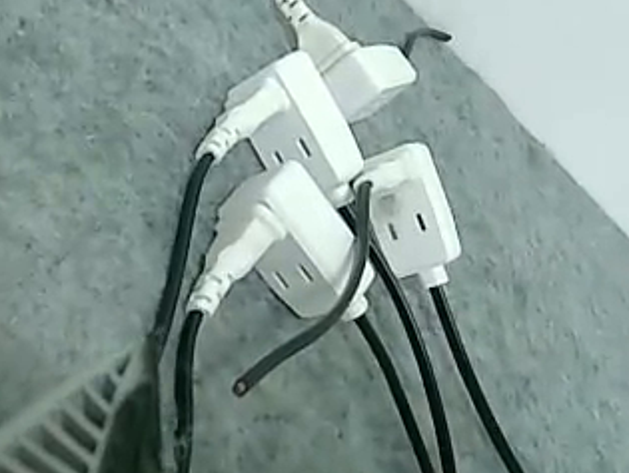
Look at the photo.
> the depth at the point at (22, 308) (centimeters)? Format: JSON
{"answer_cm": 22.0}
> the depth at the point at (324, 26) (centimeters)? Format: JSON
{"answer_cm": 37.0}
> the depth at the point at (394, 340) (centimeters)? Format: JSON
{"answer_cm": 35.2}
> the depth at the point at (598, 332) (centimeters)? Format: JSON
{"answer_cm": 52.9}
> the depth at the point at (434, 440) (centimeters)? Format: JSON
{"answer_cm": 34.7}
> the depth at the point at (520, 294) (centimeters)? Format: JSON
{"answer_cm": 46.6}
